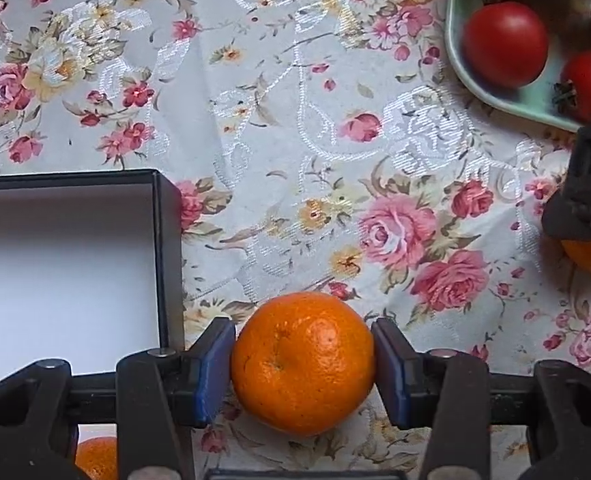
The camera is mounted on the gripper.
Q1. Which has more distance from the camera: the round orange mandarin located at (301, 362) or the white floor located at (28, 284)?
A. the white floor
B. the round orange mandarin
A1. A

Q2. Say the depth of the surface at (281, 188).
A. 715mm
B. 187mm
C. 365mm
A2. B

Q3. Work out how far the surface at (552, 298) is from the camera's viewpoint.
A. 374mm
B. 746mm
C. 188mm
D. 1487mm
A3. C

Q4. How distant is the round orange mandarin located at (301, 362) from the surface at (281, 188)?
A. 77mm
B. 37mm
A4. A

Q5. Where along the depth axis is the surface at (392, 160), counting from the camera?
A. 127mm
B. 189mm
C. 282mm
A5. B

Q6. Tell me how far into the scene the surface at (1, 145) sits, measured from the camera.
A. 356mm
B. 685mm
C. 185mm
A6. C

